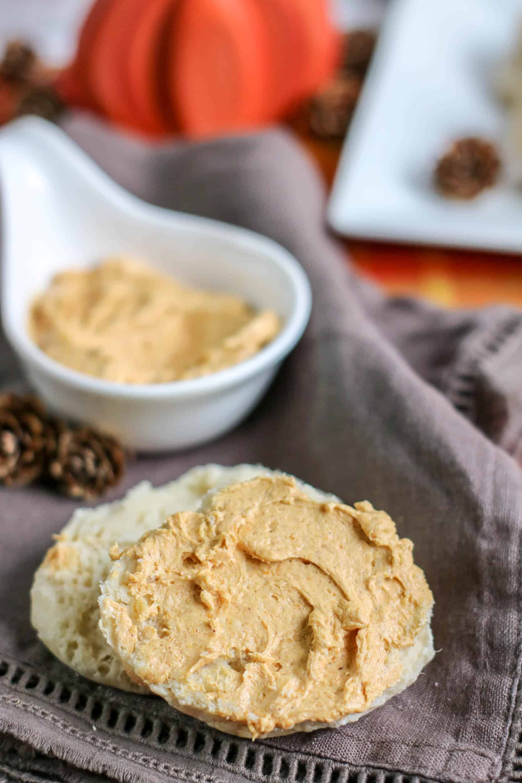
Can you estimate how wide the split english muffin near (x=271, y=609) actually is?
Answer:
0.083 metres
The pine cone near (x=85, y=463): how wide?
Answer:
0.022 metres
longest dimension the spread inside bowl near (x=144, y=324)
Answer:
0.079 metres
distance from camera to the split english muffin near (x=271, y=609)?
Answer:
0.300 metres
